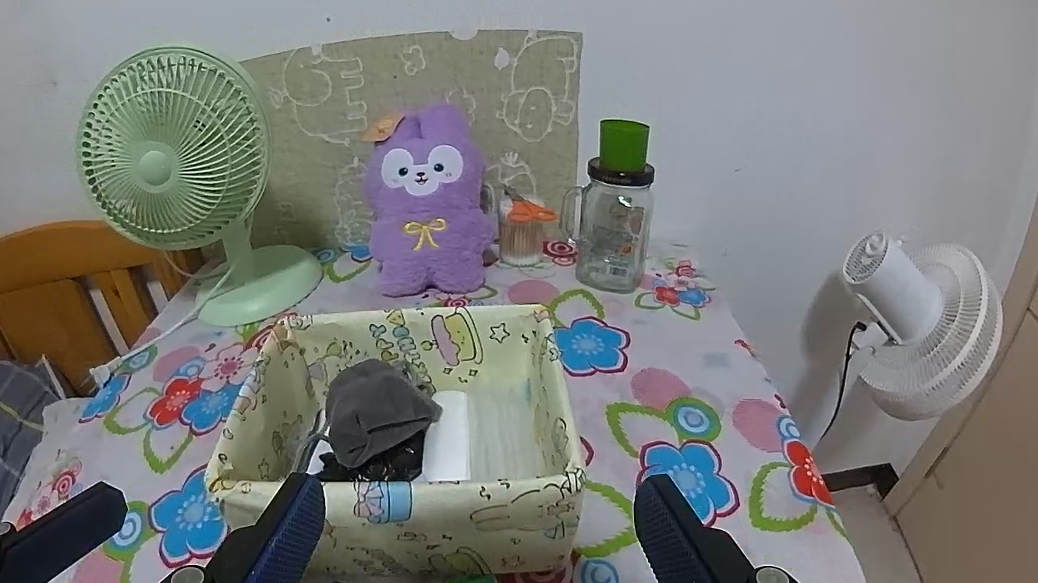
Question: After rotating the image 360 degrees, does the pale green desk fan appear to the left of the purple plush bunny?
Answer: yes

Question: In a camera coordinate system whose z axis points into the scene, would the purple plush bunny sit at a higher z than the pale green desk fan?
Answer: yes

Question: If a point cloud filter discards everything nearer than a cutoff distance, which of the purple plush bunny or the pale green desk fan could survive while the other is cut?
Answer: the purple plush bunny

Question: From the camera's view, a person staring at the pale green desk fan hears 'look at the purple plush bunny'. Which way do they turn, right or left?
Answer: right

